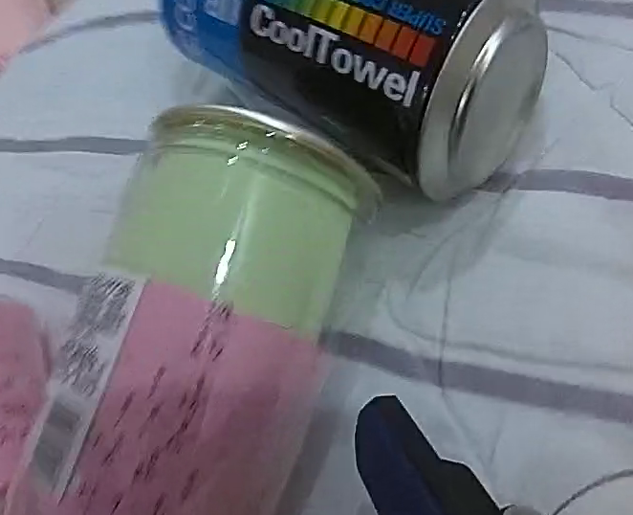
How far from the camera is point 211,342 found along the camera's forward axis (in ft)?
0.39

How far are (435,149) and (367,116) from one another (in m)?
0.02

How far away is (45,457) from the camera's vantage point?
0.12 metres

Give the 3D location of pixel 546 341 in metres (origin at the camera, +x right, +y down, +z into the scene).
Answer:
(0.062, 0.022, 0.149)

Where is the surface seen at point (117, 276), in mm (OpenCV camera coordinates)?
(-44, 4, 124)

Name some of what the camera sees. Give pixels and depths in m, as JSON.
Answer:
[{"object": "CoolTowel can", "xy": [354, 56], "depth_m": 0.136}]

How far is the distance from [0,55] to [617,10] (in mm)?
827

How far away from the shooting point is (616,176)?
0.15m

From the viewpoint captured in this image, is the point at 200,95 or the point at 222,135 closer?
the point at 222,135

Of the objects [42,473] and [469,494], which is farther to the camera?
[42,473]

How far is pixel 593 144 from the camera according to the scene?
0.528 ft

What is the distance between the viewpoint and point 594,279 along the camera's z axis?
14.9 cm

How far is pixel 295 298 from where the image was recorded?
5.13 inches

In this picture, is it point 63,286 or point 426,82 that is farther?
point 63,286

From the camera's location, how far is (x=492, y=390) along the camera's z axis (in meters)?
0.15

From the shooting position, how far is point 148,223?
0.411ft

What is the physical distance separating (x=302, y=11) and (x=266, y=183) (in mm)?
50

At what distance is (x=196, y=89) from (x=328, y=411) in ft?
0.44
